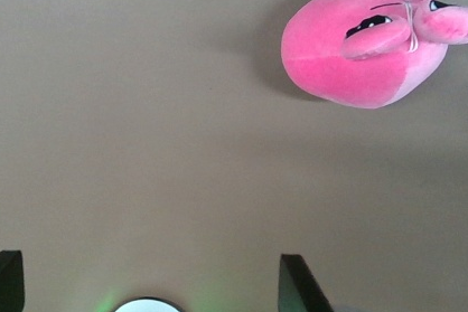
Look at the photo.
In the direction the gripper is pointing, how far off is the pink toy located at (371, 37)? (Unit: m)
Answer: 0.235 m.
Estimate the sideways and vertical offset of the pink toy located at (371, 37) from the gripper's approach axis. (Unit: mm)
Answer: Right 182 mm / up 114 mm.
